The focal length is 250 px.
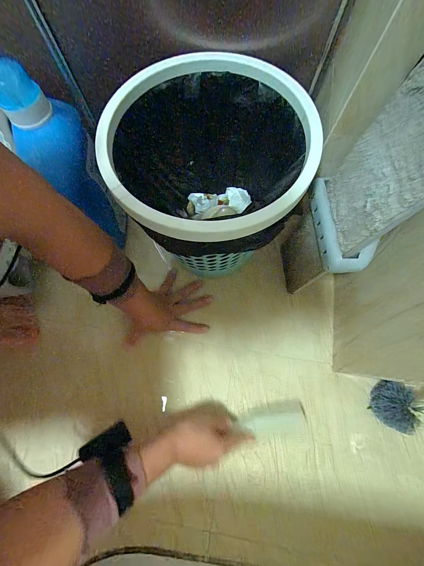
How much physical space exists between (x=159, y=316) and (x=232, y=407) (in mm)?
220

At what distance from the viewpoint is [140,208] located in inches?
10.81

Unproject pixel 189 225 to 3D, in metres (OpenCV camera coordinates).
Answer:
(-0.023, -0.061, 0.265)

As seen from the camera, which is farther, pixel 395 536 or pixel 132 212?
pixel 395 536

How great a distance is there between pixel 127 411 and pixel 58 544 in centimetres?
21.8

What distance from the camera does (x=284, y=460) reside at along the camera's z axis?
433 mm

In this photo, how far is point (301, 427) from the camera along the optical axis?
446 mm

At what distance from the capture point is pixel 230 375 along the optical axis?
486 mm

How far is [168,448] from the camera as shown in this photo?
14.18 inches

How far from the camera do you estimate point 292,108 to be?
339 millimetres

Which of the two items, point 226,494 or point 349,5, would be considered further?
point 226,494

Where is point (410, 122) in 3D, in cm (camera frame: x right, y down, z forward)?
(17.1, -13.9, 21.7)

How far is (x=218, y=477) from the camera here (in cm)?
43.2

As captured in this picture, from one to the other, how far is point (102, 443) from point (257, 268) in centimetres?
36.7

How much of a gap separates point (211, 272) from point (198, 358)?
0.568 feet

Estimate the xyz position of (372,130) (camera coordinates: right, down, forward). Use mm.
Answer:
(169, -160, 264)

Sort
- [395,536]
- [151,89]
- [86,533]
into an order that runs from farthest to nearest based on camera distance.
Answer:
[395,536] → [151,89] → [86,533]

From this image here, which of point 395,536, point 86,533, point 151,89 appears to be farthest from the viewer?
point 395,536

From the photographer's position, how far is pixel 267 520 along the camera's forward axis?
0.42 metres

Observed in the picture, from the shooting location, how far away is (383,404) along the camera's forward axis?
1.418ft

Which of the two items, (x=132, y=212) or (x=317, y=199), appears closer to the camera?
(x=132, y=212)

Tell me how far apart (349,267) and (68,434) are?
0.55 m

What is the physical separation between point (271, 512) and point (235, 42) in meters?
0.70
